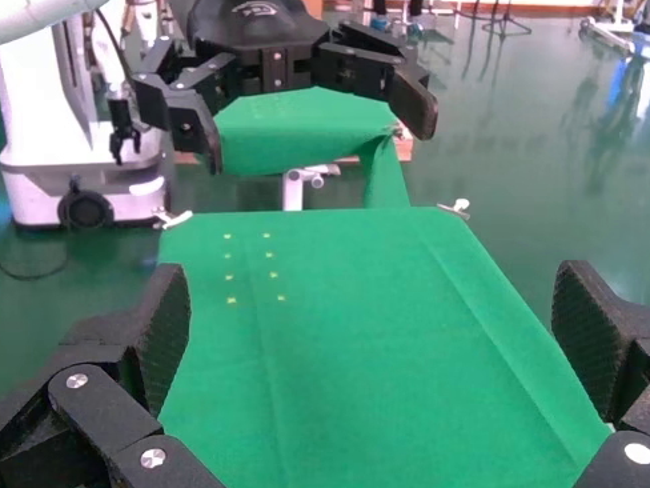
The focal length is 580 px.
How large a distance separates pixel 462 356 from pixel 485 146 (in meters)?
2.363

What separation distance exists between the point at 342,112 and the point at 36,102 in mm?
1046

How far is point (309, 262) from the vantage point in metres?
0.998

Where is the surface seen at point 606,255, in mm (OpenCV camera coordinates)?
(1065, 43, 2168)

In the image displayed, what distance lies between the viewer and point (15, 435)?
9.5 centimetres

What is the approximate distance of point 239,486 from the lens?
623 mm

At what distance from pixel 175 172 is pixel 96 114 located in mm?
518

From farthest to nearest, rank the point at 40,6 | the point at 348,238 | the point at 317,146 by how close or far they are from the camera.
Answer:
1. the point at 317,146
2. the point at 348,238
3. the point at 40,6

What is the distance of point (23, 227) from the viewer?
2.144 metres

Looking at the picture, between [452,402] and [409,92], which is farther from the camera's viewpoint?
[452,402]

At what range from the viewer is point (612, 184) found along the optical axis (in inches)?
103.39

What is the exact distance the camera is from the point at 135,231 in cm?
212.7

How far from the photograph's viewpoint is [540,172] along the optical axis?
273.1 cm

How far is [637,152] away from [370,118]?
1.964m

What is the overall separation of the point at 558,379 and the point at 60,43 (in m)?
1.768

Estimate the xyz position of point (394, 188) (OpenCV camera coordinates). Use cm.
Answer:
(19.2, -15.1, 159.1)

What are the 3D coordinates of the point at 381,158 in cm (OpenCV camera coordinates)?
(16.0, -24.2, 163.5)

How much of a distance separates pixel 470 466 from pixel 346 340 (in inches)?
9.79

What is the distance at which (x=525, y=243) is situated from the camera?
222.8cm

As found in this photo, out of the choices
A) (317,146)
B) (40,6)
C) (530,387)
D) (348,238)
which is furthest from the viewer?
(317,146)

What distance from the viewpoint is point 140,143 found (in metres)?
2.019

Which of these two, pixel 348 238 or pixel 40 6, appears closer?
pixel 40 6

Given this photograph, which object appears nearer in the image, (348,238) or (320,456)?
(320,456)
